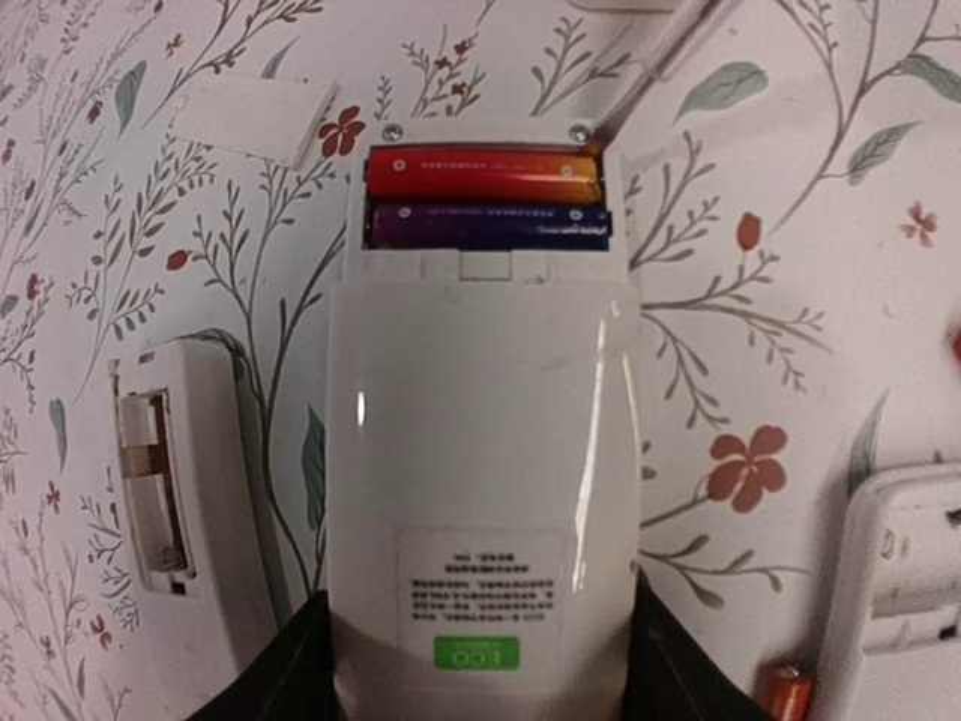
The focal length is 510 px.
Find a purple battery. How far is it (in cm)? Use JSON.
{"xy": [401, 226], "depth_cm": 8.7}
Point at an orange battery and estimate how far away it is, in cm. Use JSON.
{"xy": [418, 171], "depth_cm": 8.8}
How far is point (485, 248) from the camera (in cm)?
8.7
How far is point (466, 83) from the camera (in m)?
0.113
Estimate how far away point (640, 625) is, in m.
0.077
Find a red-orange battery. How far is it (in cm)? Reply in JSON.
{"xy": [792, 687], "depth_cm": 7.5}
